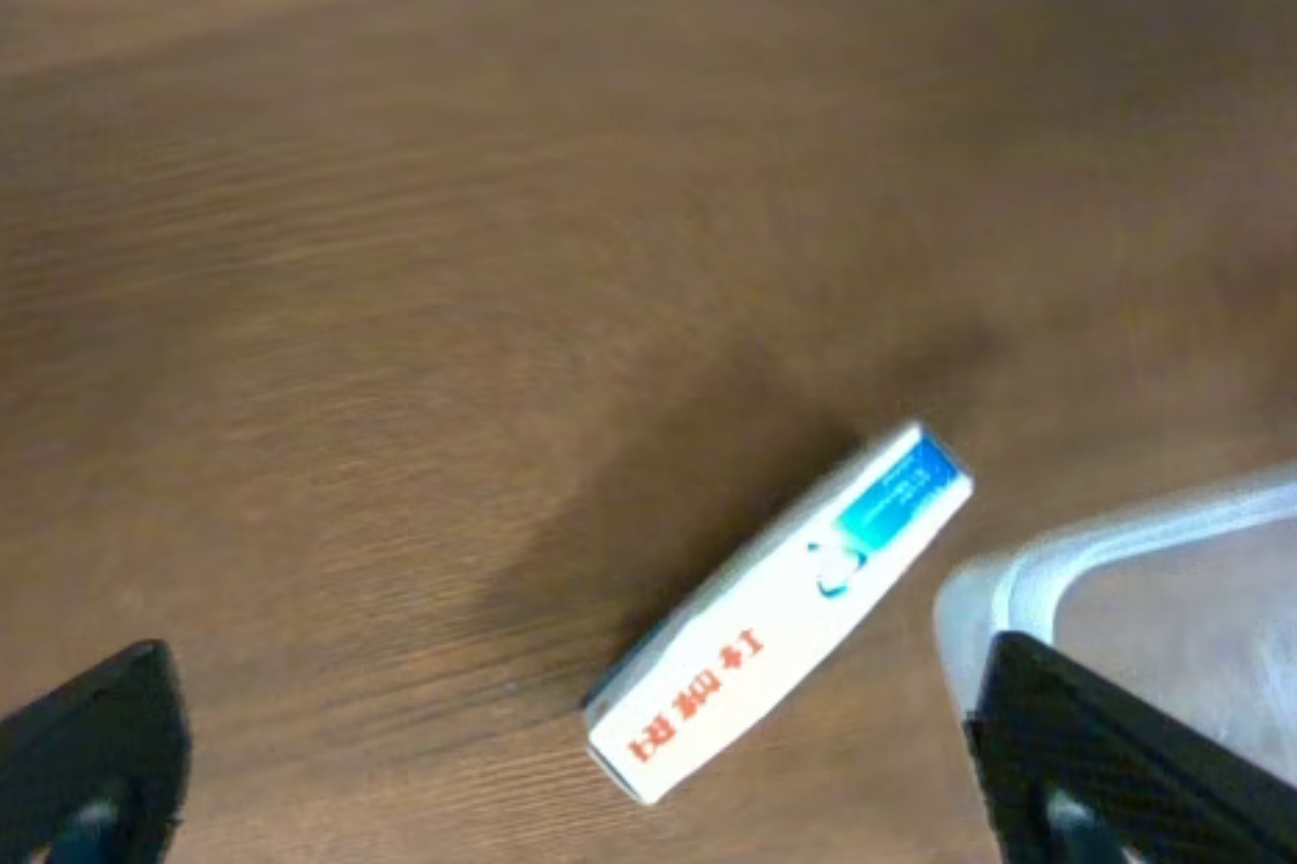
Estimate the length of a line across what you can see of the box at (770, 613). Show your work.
Real span ~ 12.4 cm
Opposite edges: (609, 769), (944, 448)
Span in pixels = sqrt((944 - 609)**2 + (769 - 448)**2) = 464 px
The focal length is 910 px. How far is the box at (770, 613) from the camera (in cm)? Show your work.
Distance = focal length * real span / span in pixels = 910 * 12.4 / 464 = 24.3 cm
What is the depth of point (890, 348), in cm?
30.1
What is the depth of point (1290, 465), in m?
0.283
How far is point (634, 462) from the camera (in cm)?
29.8
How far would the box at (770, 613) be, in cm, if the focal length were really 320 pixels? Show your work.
Distance = focal length * real span / span in pixels = 320 * 12.4 / 464 = 8.6 cm
